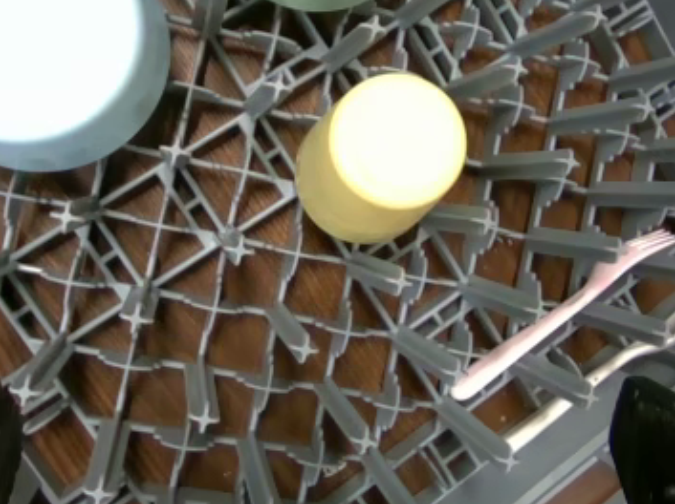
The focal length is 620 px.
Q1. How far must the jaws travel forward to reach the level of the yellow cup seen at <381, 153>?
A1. 0.163 m.

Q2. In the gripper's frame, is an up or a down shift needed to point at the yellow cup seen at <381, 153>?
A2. Down.

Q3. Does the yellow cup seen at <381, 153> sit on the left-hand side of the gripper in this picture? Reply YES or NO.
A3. NO

